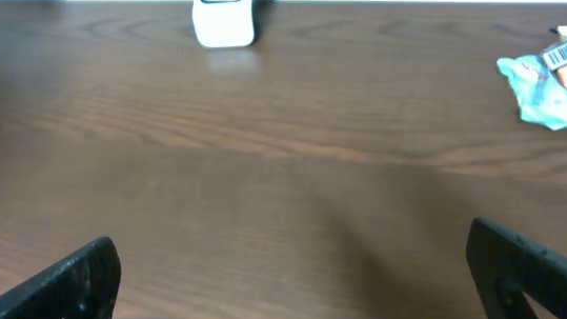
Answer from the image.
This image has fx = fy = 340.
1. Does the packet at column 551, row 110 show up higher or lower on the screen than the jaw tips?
The packet at column 551, row 110 is higher in the image.
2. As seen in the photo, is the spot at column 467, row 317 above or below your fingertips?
In the photo, the spot at column 467, row 317 is below the fingertips.
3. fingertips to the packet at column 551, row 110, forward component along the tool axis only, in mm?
That'd be 266mm.
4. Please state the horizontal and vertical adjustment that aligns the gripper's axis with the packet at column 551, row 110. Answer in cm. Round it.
It's 28cm right and 5cm down.
